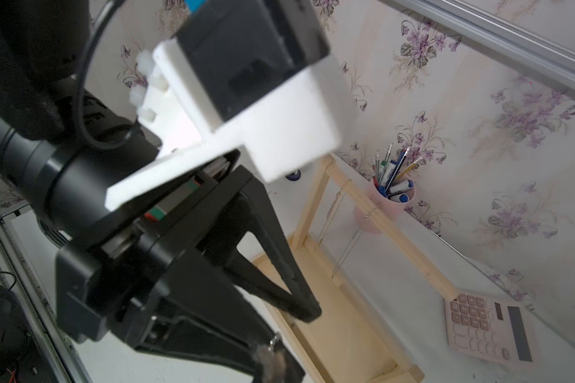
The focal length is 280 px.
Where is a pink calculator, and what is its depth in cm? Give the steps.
Location: (488, 326)
Edge pixels: (482, 358), (496, 300)
Size in the image = sqrt((496 - 482)^2 + (358 - 300)^2) = 60 px
Physical size ≈ 11.8 cm
Distance from the camera = focal length * physical size / size in the image = 280 * 11.8 / 60 = 55.1 cm
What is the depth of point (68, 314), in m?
0.110
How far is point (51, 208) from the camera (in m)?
0.128
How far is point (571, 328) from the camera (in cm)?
59.2
